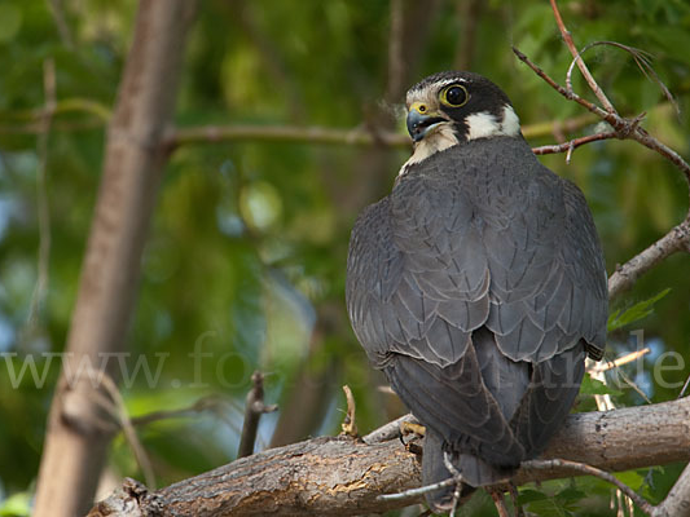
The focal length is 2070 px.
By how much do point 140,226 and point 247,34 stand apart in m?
4.42

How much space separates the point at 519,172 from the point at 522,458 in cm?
207

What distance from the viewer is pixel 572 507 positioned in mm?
6126

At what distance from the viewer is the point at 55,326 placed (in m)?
13.2

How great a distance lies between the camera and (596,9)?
8.61m

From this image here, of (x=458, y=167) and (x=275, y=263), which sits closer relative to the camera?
(x=458, y=167)

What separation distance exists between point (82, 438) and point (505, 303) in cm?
312

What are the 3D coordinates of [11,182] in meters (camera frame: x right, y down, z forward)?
(-2.43, -0.55, 15.00)

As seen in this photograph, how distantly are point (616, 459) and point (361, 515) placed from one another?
90 centimetres

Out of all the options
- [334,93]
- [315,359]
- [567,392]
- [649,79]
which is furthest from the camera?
[334,93]

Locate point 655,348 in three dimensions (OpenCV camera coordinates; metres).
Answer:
(1.43, 0.41, 9.49)

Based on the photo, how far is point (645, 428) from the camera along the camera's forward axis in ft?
17.2

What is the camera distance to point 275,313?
13601 millimetres

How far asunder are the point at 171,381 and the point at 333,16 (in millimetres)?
2557

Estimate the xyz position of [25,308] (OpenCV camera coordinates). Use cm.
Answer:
(-235, 37, 1517)

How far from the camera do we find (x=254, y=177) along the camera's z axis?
12.9 meters

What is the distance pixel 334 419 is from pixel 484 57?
8.53 feet

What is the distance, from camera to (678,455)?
5.26 metres

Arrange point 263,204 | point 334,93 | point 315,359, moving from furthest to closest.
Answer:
1. point 263,204
2. point 334,93
3. point 315,359

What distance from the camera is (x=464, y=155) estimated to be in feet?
25.4

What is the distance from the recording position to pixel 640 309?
6560 millimetres

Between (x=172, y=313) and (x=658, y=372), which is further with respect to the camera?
(x=172, y=313)

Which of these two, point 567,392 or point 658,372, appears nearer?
point 567,392
